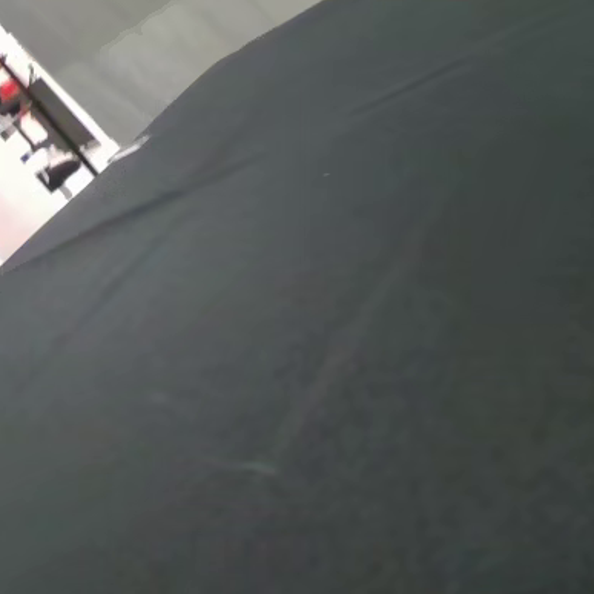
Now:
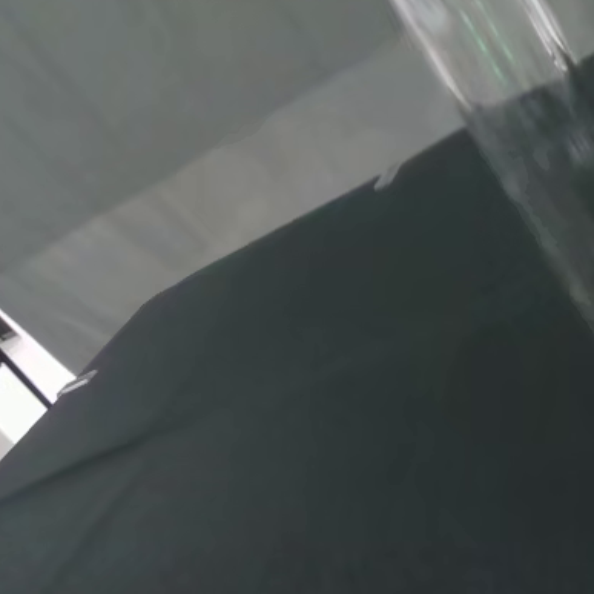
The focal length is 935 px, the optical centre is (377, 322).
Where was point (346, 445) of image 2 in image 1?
[407, 181]
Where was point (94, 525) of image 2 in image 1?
[125, 276]
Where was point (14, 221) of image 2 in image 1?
[88, 4]
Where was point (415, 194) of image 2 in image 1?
out of view
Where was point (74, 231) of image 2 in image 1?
[149, 17]
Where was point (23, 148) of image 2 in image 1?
out of view
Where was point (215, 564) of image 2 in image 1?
[244, 307]
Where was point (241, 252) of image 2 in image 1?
[312, 10]
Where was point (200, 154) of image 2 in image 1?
out of view
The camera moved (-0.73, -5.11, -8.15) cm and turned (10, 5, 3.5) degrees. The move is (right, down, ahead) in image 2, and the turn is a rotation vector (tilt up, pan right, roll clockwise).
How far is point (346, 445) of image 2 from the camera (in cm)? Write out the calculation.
Match in image 1: (407, 181)
Lens distortion: small
With the camera's turn undone = (407, 181) rotated by (-10, -5, -3.5) degrees = (322, 346)
Disparity in y = 346 - 445 = -99 px
Pixels from centre = 346 - 322 = 24 px
Depth = (focal length * move down - pixels from centre * move ahead) / disparity = (935 * (-5.11) - 24 * (-8.15)) / (-99) = (-4777.85 - (-195.6)) / (-99) = -4582.25 / (-99) = 46.3 cm
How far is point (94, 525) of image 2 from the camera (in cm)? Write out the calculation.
Match in image 1: (125, 276)
Lens distortion: small
With the camera's turn undone = (125, 276) rotated by (-10, -5, -3.5) degrees = (35, 460)
Disparity in y = 460 - 525 = -65 px
Pixels from centre = 460 - 322 = 138 px
Depth = (focal length * move down - pixels from centre * move ahead) / disparity = (935 * (-5.11) - 138 * (-8.15)) / (-65) = (-4777.85 - (-1124.7)) / (-65) = -3653.15 / (-65) = 56.2 cm
